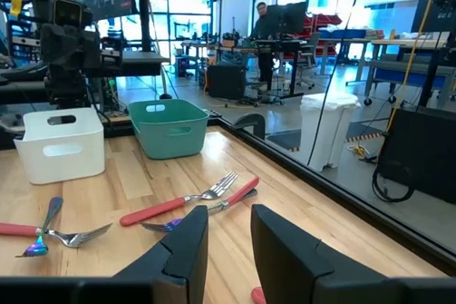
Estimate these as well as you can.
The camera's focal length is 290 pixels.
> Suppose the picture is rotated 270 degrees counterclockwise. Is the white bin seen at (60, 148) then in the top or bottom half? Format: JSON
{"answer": "top"}
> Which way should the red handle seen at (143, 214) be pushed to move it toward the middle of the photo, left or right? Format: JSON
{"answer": "right"}
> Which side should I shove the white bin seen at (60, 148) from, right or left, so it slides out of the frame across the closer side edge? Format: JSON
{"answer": "right"}
